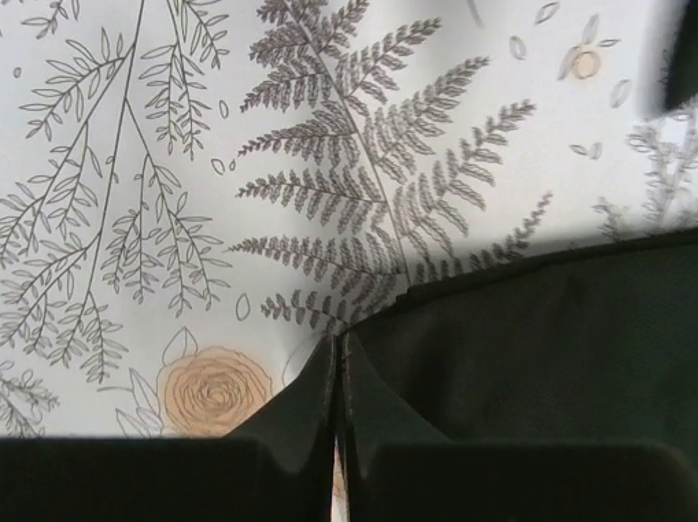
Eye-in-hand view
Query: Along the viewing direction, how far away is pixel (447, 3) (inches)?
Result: It's 6.1 inches away.
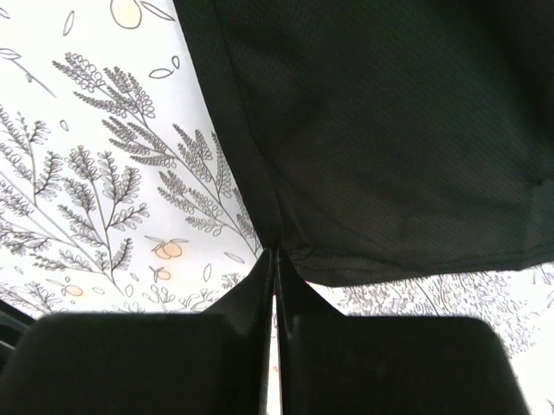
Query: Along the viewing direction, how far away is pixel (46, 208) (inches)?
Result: It's 5.8 inches away.
